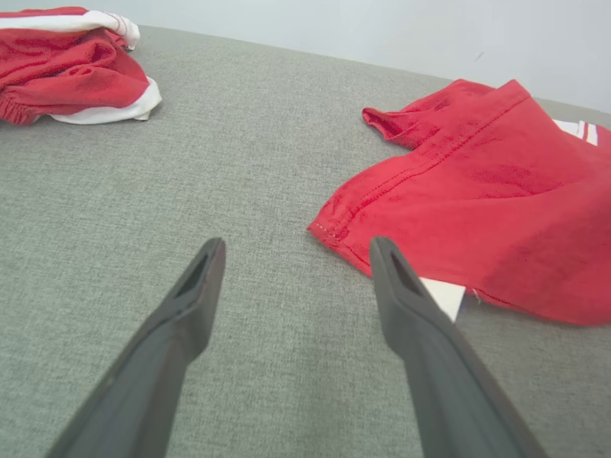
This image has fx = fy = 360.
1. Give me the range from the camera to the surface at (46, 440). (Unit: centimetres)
12
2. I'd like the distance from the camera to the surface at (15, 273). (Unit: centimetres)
16
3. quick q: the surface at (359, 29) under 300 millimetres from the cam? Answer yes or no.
no
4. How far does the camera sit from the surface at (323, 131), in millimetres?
262
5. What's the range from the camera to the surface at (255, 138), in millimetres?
245
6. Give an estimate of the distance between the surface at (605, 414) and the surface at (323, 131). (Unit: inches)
9
